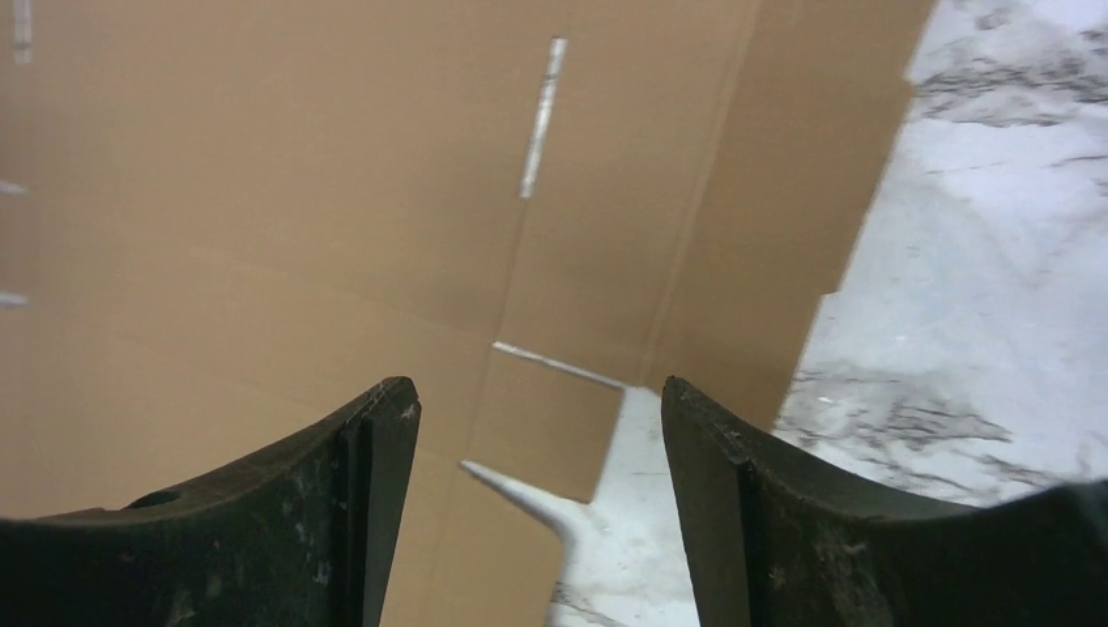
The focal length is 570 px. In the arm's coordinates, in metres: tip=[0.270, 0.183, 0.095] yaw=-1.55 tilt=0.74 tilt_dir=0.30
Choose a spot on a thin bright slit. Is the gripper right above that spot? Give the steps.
Thin bright slit: at (559, 42)
Spot straight below the gripper: (596, 330)
Offset right in the picture: about -0.013 m
Offset up in the picture: about 0.108 m
Picture right, in the arm's axes = (cos(yaw), sin(yaw)) = (cos(-1.55), sin(-1.55)) = (0.021, -1.000)
Picture up, in the arm's axes = (-sin(yaw), cos(yaw)) = (1.000, 0.021)
Move = offset right * picture right + offset up * picture up = -0.013 * (0.021, -1.000) + 0.108 * (1.000, 0.021) = (0.108, 0.015) m
Target = tip + move = (0.270, 0.183) + (0.108, 0.015) = (0.378, 0.198) m
Distance to move = sqrt(0.108^2 + 0.015^2) = 0.109 m
Lined up (within 0.02 m)? 0.109 >= 0.02, so no
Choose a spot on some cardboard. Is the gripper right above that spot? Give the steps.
Cardboard: at (278, 244)
Spot straight below the gripper: (596, 330)
Offset right in the picture: about -0.143 m
Offset up in the picture: about 0.035 m
Picture right, in the arm's axes = (cos(yaw), sin(yaw)) = (cos(-1.55), sin(-1.55)) = (0.021, -1.000)
Picture up, in the arm's axes = (-sin(yaw), cos(yaw)) = (1.000, 0.021)
Move = offset right * picture right + offset up * picture up = -0.143 * (0.021, -1.000) + 0.035 * (1.000, 0.021) = (0.032, 0.144) m
Target = tip + move = (0.270, 0.183) + (0.032, 0.144) = (0.302, 0.327) m
Distance to move = sqrt(0.032^2 + 0.144^2) = 0.148 m
Lined up (within 0.02 m)? 0.148 >= 0.02, so no
